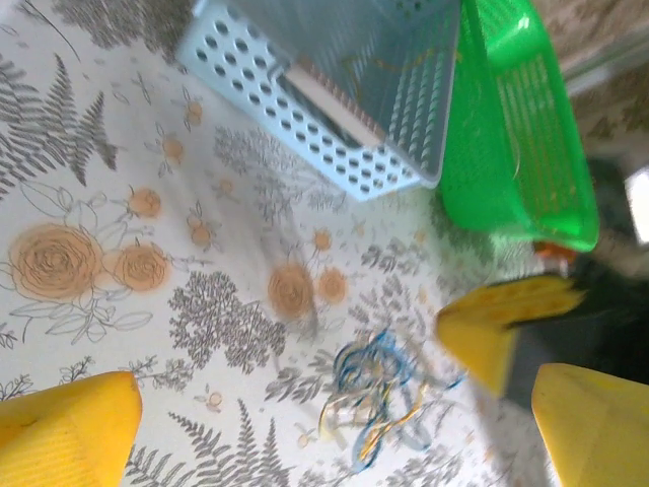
For someone standing behind the camera and looking the same way, is the green basket @ (499, 132) to their right or left?
Answer: Right
If the camera swivels sideways, in which direction, left or right, is the green basket @ (499, 132) lost before it is ever centred?
Answer: Left
